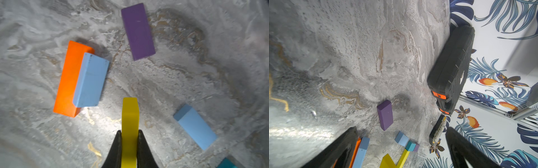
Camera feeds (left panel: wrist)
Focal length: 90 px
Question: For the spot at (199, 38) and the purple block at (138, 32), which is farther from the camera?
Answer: the spot at (199, 38)

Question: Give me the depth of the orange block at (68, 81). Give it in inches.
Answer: 4.7 in

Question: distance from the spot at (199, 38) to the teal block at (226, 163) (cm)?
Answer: 19.3 cm

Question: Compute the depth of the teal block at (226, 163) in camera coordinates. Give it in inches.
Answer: 6.0 in

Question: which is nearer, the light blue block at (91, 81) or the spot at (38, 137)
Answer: the light blue block at (91, 81)

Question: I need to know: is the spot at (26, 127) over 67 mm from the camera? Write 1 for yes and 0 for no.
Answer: 1

